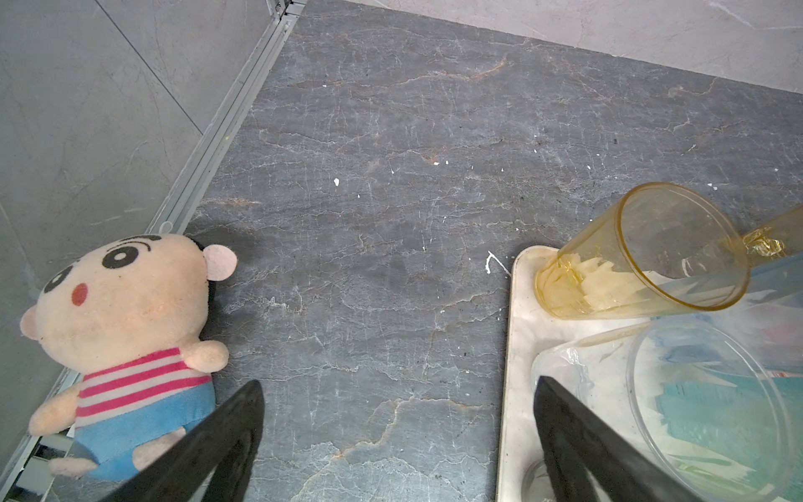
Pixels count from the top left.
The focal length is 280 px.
The horizontal offset in the image from the tool tip to the tray @ <519, 339> is 12.1 centimeters right.
Moving straight along its axis, the tool tip reaches the level of the tray @ <519, 339> after 15.1 centimeters.
